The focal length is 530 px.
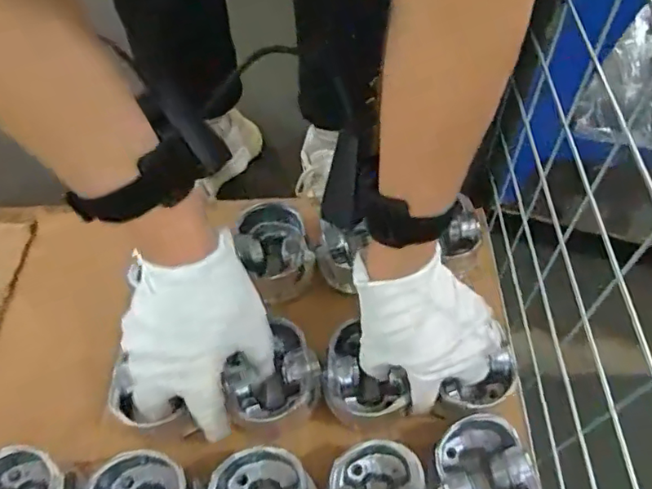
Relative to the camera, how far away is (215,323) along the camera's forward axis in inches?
15.12

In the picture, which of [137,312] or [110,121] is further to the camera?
[137,312]

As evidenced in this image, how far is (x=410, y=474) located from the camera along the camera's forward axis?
1.290 feet

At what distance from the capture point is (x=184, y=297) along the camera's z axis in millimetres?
380

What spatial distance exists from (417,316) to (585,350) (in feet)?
1.278

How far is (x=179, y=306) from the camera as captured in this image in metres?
0.380

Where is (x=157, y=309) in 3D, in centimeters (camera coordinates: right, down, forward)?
(-11.1, 4.3, 38.5)

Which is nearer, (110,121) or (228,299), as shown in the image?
(110,121)

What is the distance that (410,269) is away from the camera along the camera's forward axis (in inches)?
15.13

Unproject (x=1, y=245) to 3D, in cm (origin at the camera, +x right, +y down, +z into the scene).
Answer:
(-39.6, -0.2, 73.3)

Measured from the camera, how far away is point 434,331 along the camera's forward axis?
1.283ft

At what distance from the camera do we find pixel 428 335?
390 mm

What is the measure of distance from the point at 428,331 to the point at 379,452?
111 millimetres

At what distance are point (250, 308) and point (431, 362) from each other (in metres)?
0.139

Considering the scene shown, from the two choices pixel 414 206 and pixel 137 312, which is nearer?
pixel 414 206

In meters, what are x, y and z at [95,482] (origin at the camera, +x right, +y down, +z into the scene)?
(-0.161, 0.170, 0.420)

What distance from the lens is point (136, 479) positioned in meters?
0.443

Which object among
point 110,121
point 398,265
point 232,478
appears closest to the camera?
point 110,121

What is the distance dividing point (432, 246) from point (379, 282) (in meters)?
0.047

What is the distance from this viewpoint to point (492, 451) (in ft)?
1.375

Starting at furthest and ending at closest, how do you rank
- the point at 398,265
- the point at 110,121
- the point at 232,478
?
1. the point at 232,478
2. the point at 398,265
3. the point at 110,121

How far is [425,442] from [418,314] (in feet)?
0.452

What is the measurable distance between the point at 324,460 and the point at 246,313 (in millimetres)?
171
